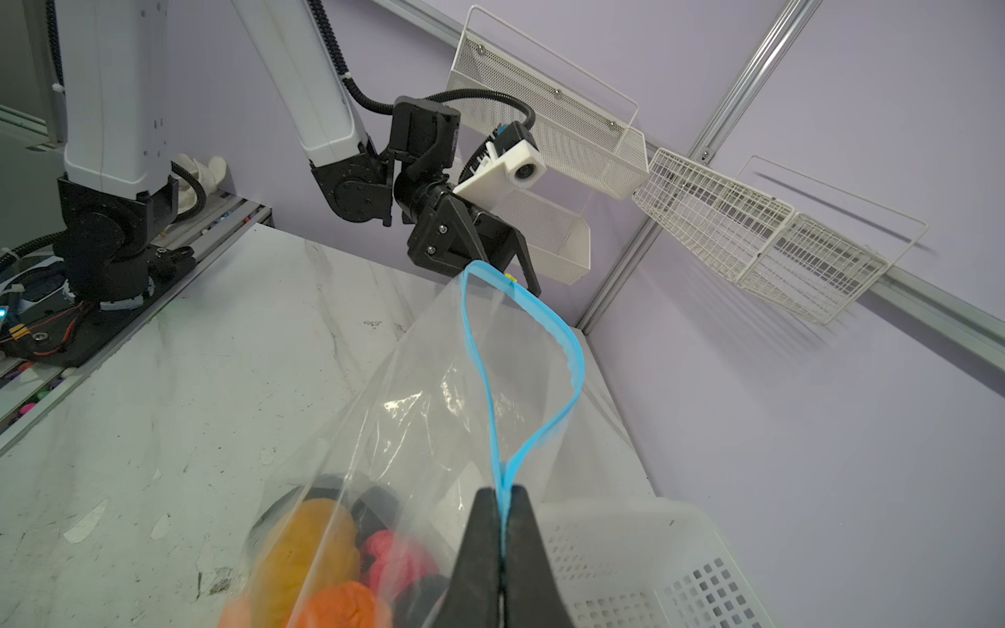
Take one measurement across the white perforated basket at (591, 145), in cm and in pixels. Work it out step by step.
Physical size ≈ 34.5 cm
Opposite edges: (456, 50), (648, 169)
Size in the image = √((648 - 456)² + (169 - 50)²) = 226 px
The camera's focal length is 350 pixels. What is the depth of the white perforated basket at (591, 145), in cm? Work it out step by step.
Distance = focal length · physical size / size in the image = 350 · 34.5 / 226 = 53.4 cm
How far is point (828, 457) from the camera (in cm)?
39.1
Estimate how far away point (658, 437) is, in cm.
60.6
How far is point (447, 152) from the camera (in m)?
0.375
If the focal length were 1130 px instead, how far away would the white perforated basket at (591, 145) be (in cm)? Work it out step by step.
Distance = focal length · physical size / size in the image = 1130 · 34.5 / 226 = 172.5 cm
